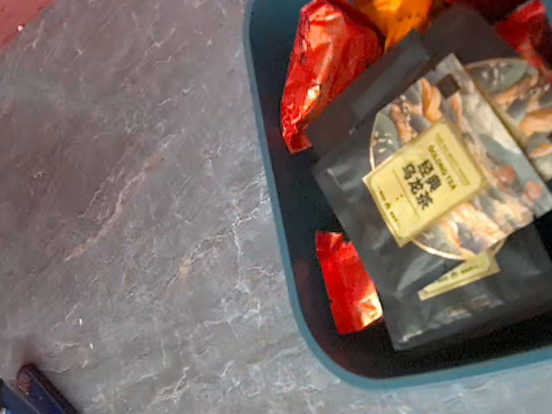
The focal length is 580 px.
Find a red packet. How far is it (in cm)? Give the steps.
Position in the image: (337, 38)
Endpoints: (281, 109), (357, 11)
Size in the image = sqrt((357 - 281)**2 + (109 - 11)**2) = 124 px
Physical size ~ 6.8 cm
Distance from the camera = focal length * physical size / size in the image = 580 * 6.8 / 124 = 31.8 cm
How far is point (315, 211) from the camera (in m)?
0.34
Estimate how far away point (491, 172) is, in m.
0.25
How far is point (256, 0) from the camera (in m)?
0.36
